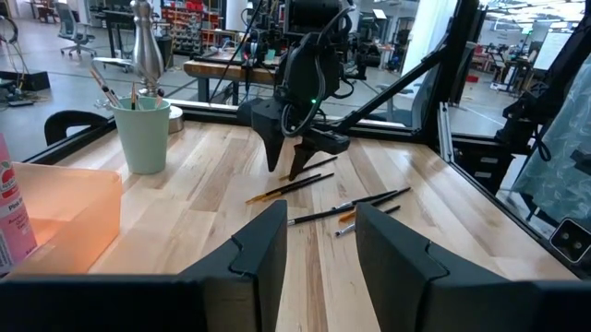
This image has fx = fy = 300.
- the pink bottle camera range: 260 mm
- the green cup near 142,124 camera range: 434 mm
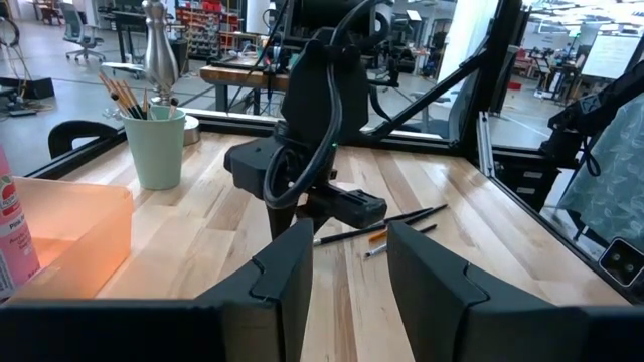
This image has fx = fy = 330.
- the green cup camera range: 434 mm
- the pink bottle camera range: 260 mm
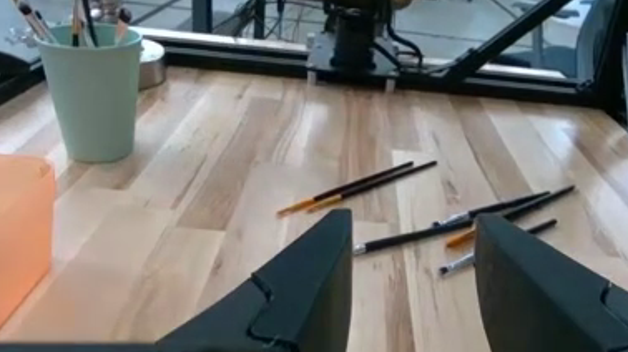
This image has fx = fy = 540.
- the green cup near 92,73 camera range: 435 mm
